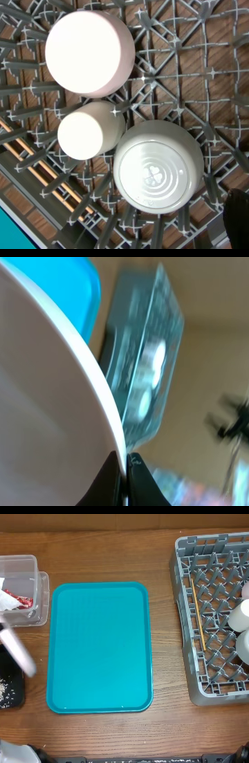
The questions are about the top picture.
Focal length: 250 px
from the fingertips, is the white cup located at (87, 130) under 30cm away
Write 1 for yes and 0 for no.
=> 1
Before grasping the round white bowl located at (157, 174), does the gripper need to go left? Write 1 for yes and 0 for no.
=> 0
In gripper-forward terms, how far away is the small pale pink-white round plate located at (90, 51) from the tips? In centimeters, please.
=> 22.8cm
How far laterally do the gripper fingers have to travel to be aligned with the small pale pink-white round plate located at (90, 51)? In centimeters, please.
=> 1.9cm left
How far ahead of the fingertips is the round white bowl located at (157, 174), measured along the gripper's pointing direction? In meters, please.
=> 0.158m
